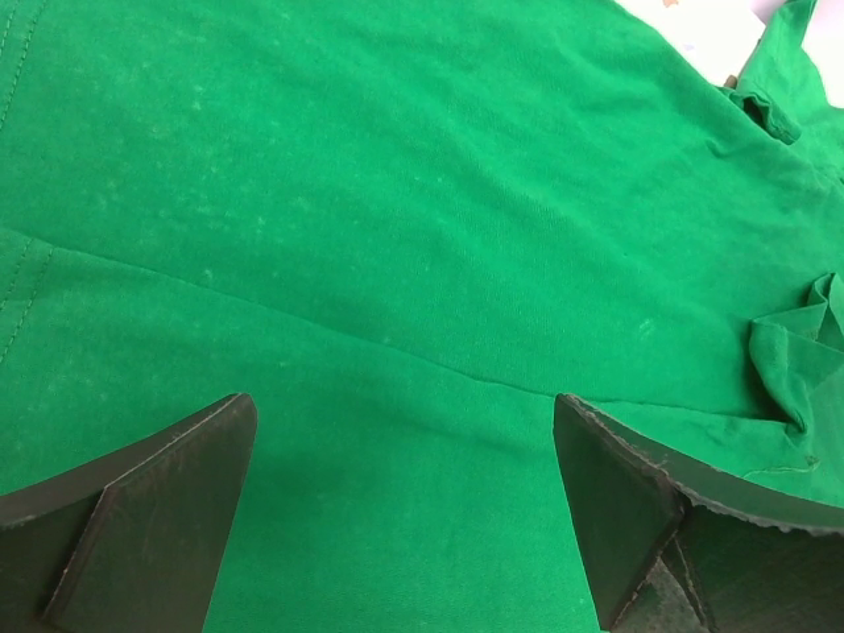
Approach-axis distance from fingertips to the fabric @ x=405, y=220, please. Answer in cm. 9.7 cm.
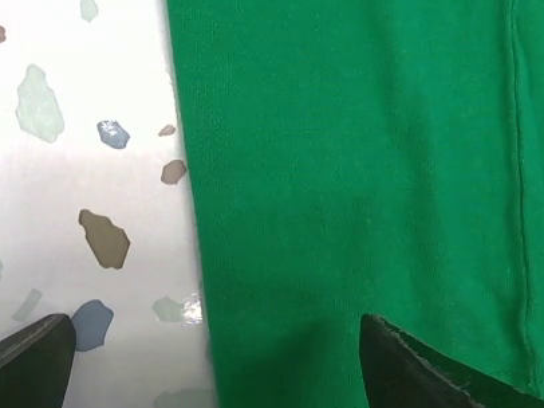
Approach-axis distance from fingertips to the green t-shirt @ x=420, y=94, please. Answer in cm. 7.2 cm.
